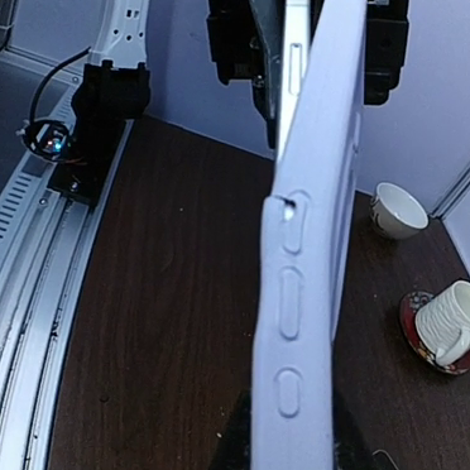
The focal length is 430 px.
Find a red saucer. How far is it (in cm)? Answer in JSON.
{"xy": [413, 301], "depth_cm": 64.4}
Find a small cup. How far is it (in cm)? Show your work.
Location: (399, 216)
Opposite edges: (375, 194), (414, 234)
Size in the image = √((414 - 375)² + (234 - 194)²) = 56 px
True size ≈ 9.9 cm
Distance from the camera = focal length × true size / size in the image = 430 × 9.9 / 56 = 76.0 cm
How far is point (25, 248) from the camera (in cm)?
39.9
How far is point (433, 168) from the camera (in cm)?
93.9
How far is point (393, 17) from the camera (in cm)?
20.1
